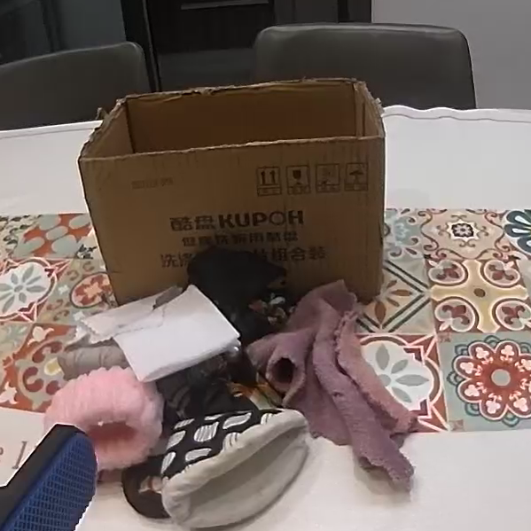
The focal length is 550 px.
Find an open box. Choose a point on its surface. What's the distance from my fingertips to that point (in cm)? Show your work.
Where the fingertips would meet: pixel (324, 419), depth ≈ 12.9 cm
Open box: pixel (233, 189), depth ≈ 39.9 cm
Forward = object depth - fingertip depth = 39.9 - 12.9 = 27.0 cm
Right of the fingertips ≈ -6.5 cm
Down from the fingertips ≈ -9.5 cm
Total distance = sqrt(forward^2 + right^2 + down^2) = sqrt(27.0^2 + (-6.5)^2 + (-9.5)^2) = 29.4 cm
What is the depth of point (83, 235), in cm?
58.4
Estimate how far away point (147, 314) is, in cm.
41.7
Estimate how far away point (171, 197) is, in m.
0.401
